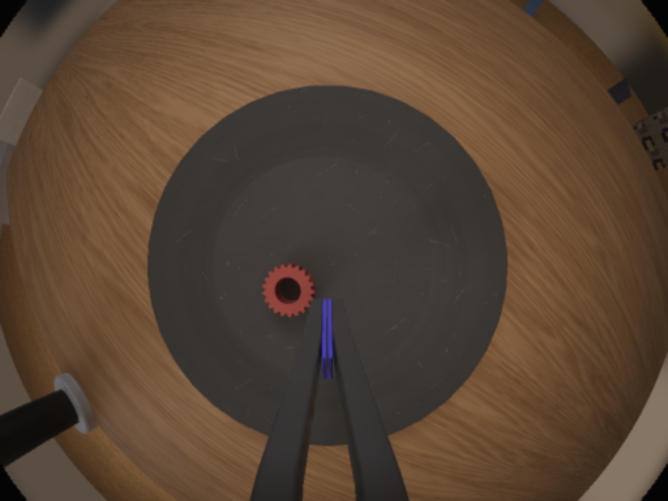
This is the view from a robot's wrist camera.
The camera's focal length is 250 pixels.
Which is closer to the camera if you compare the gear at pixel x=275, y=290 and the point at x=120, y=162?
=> the gear at pixel x=275, y=290
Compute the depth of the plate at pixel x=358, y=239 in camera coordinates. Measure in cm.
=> 15.5 centimetres
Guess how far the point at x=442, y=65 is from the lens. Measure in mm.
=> 164 millimetres
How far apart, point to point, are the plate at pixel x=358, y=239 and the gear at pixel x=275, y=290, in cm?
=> 6.0 centimetres
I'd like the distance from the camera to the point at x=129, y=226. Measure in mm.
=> 166 millimetres
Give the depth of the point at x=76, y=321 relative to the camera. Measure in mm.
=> 164 millimetres
